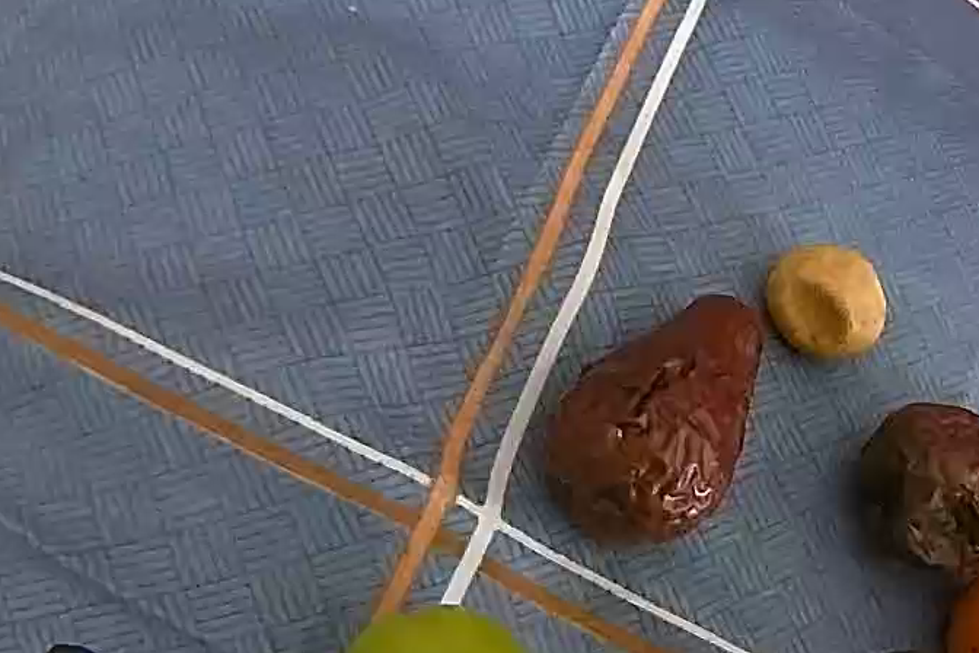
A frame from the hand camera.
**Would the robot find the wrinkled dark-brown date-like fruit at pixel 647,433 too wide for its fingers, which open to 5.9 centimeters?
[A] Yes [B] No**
B

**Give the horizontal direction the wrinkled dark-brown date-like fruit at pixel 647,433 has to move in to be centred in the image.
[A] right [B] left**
B

